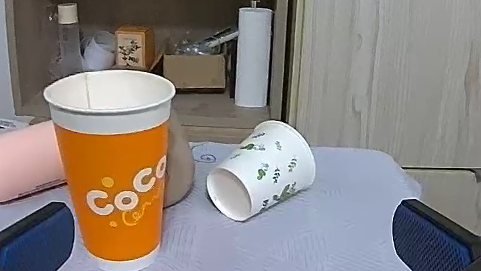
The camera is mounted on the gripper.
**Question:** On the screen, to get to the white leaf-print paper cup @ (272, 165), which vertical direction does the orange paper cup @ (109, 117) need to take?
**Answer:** down

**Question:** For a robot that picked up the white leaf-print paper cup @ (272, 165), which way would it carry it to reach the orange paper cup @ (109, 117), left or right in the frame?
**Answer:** left

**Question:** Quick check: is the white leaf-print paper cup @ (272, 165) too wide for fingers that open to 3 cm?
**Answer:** Yes.

